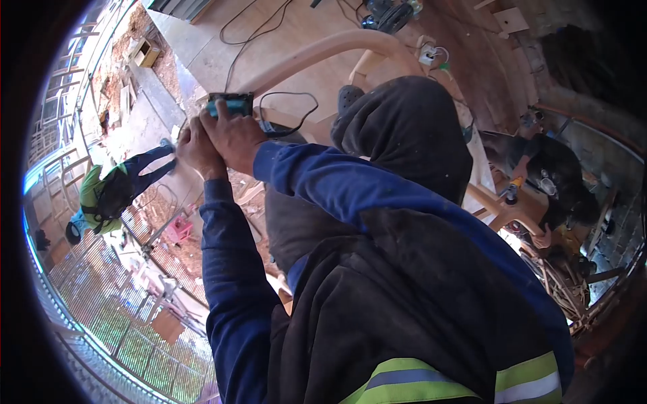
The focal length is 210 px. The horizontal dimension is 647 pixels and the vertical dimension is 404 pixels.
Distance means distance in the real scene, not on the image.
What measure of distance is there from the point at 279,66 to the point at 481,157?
1394 millimetres

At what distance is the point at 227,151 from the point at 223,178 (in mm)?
56

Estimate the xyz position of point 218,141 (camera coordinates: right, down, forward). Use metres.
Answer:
(-0.190, -0.100, 0.270)

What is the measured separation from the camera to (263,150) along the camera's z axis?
28.0cm

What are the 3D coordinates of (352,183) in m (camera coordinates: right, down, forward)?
(0.014, -0.026, 0.246)

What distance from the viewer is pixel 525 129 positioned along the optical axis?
165.1cm

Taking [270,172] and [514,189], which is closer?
[270,172]

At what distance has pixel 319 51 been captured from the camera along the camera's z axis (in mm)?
330

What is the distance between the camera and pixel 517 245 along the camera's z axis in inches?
79.26

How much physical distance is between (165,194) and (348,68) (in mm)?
2380

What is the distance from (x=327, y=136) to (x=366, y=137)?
0.947ft

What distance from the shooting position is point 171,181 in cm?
173.7

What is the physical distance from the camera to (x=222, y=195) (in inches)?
12.06

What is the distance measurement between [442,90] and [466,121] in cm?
105.7

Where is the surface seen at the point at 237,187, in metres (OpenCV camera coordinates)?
(-1.082, -0.187, 1.973)

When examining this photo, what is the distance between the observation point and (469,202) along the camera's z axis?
4.032 feet

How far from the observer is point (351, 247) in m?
0.29

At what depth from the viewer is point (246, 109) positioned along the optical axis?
1.146 ft

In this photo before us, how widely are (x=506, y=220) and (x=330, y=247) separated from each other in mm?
700
